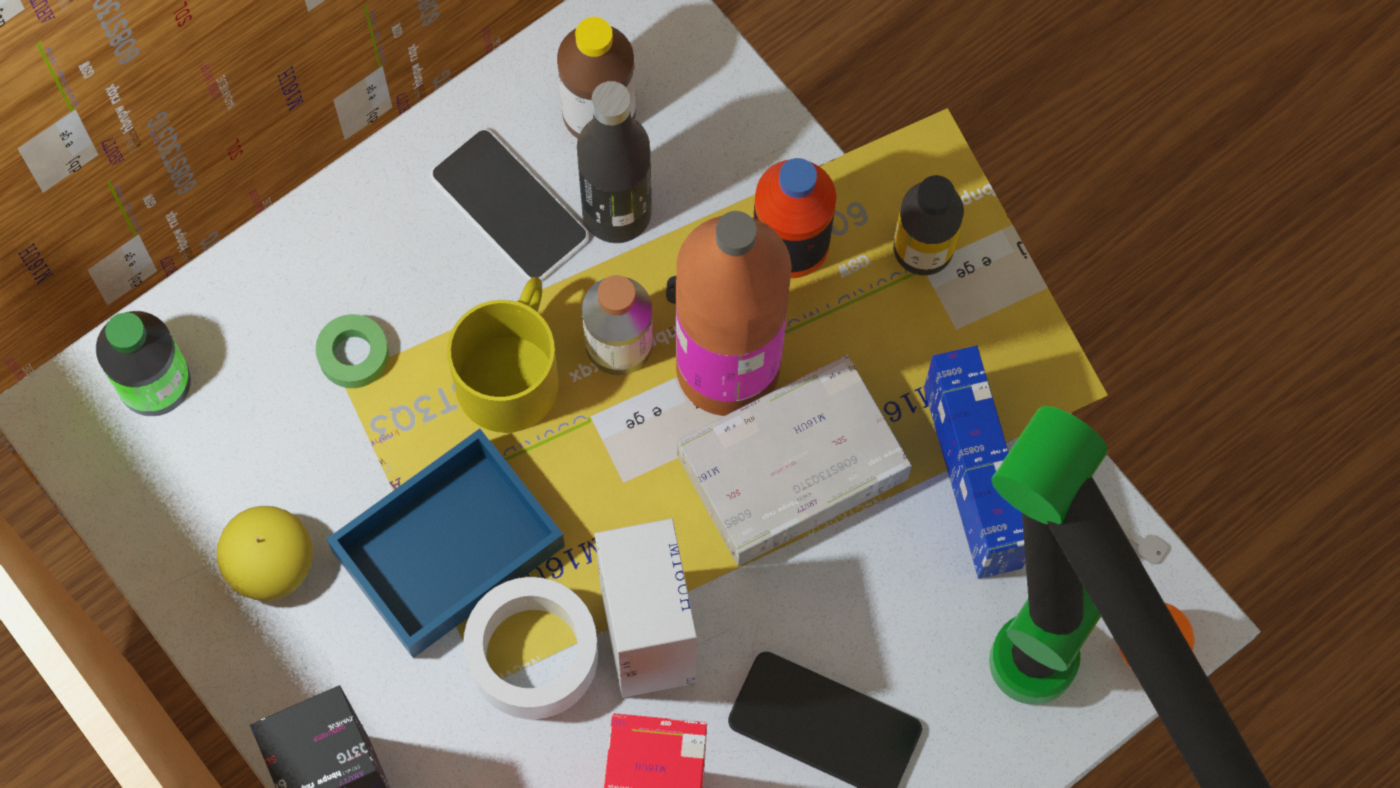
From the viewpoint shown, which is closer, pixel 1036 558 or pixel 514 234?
pixel 1036 558

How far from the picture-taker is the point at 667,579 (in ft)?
6.73

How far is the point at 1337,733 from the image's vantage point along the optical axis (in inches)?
122.14

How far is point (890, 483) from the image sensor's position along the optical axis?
7.317ft

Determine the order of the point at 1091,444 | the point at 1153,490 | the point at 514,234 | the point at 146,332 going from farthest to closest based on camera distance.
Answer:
1. the point at 1153,490
2. the point at 514,234
3. the point at 146,332
4. the point at 1091,444

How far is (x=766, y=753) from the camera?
2177mm

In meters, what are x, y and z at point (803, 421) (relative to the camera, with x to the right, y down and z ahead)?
(0.085, 0.023, 2.220)

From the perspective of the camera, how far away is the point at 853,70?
132.31 inches

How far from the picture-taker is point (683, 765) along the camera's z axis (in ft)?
6.47

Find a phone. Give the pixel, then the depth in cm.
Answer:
(824,723), 217.7 cm

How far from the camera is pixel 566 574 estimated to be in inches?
87.46

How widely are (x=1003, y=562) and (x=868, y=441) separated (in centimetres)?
14.8

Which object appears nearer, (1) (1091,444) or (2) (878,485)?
(1) (1091,444)

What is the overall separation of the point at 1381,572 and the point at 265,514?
1.52 metres

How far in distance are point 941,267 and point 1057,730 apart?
15.99 inches

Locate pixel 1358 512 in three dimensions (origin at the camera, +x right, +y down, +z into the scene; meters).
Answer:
(0.778, 0.140, 3.186)

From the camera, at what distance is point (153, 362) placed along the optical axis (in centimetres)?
217.4

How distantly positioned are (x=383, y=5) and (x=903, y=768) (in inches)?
34.82
